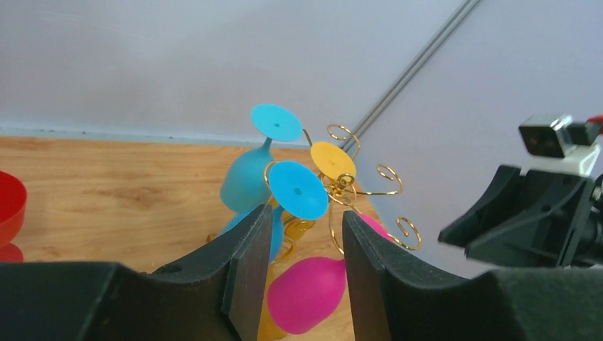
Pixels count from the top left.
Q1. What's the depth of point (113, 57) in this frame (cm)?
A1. I'd say 54.8 cm.

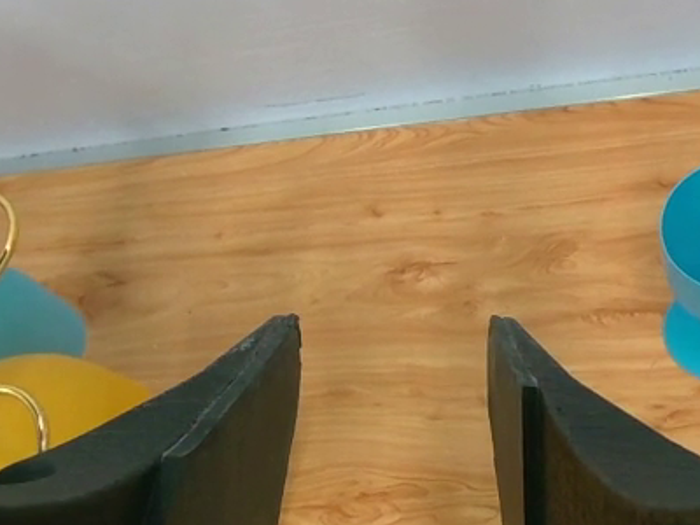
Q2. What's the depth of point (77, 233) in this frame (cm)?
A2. I'd say 76.3 cm.

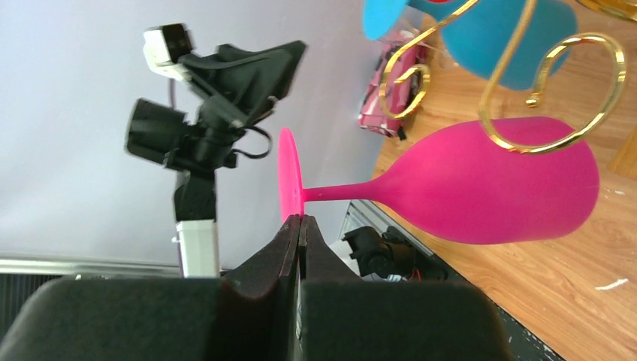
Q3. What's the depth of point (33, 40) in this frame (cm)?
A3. I'd say 60.5 cm.

